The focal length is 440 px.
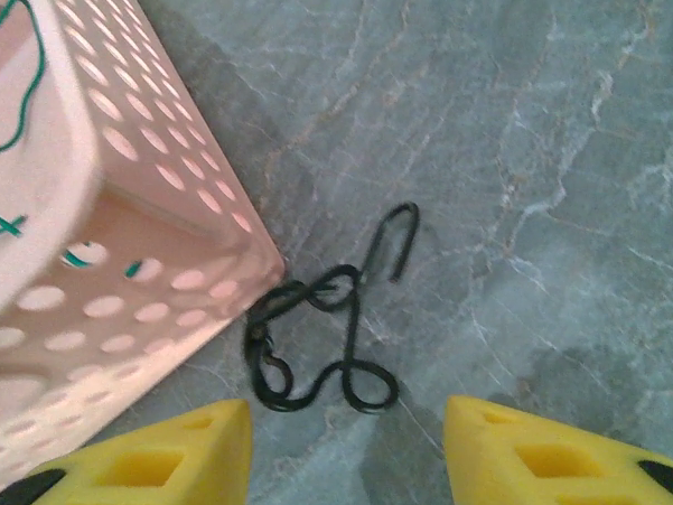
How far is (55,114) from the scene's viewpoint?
0.810ft

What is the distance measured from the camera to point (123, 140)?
9.2cm

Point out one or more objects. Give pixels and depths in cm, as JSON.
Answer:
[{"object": "pink basket", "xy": [115, 244], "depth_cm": 8.9}]

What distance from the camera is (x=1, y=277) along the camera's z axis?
8.0cm

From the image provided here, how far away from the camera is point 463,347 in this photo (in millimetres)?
121

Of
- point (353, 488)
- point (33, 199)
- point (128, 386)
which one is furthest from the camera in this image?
point (33, 199)

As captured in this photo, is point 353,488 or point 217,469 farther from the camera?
point 353,488

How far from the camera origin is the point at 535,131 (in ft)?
0.421

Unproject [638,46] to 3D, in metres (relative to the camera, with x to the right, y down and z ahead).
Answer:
(0.086, -0.059, 0.122)

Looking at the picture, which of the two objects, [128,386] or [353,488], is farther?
[128,386]

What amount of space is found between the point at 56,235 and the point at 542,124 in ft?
0.415

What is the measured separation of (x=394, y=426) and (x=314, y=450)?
2.7cm

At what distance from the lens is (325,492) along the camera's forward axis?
127 mm

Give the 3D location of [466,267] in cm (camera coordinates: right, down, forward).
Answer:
(3.8, 0.4, 12.7)

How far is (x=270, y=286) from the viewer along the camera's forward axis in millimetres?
152

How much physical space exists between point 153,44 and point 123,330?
0.134 m

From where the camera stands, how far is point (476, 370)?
11.8 cm

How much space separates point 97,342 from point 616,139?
14.9cm
